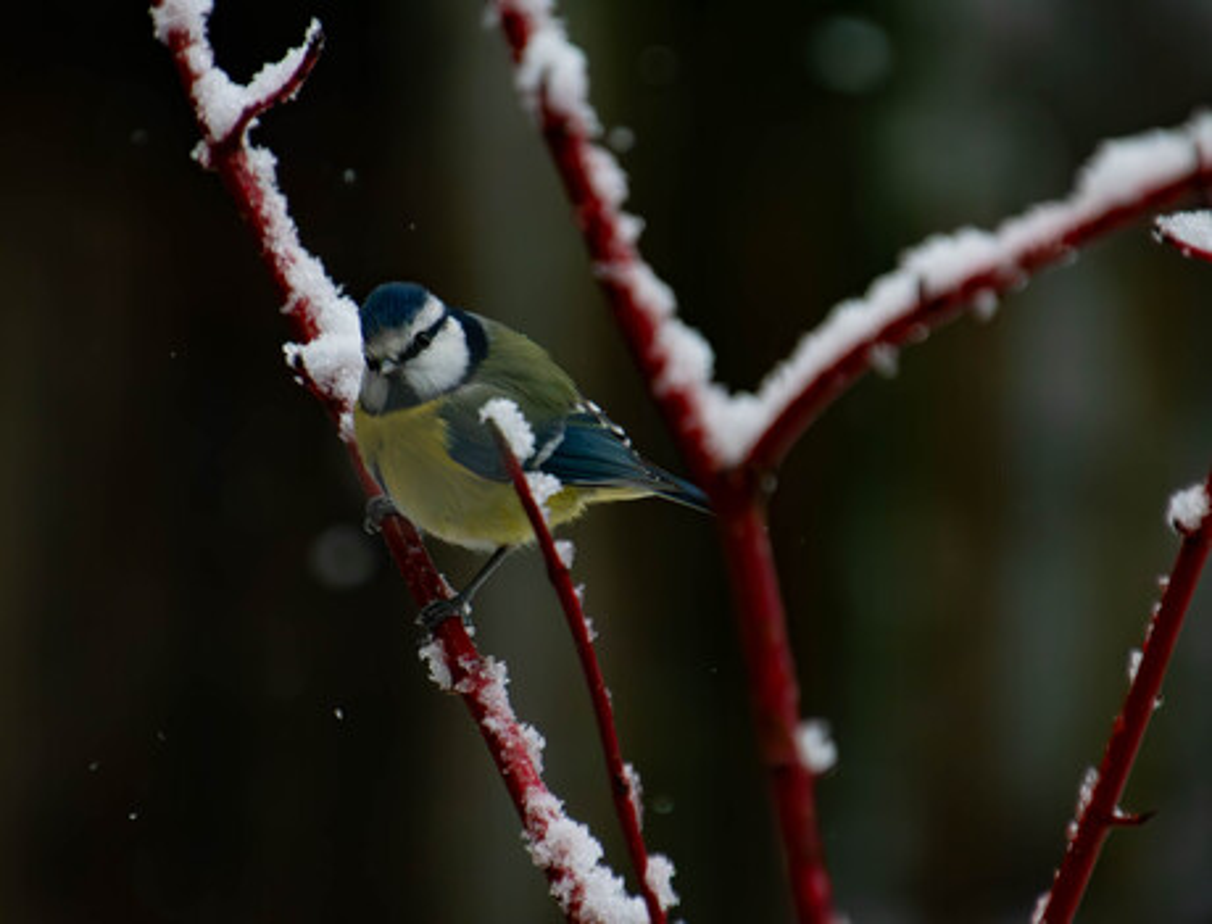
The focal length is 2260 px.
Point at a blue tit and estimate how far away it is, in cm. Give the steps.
Pixel: (462, 446)
Endpoints: (362, 340), (707, 509)
Size in pixels = √((707 - 362)² + (509 - 340)²) = 384 px
Actual size ≈ 10.7 cm
Distance from the camera = focal length × actual size / size in pixels = 2260 × 10.7 / 384 = 63.0 cm
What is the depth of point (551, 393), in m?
0.650
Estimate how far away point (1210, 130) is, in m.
0.307
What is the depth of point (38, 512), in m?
0.826
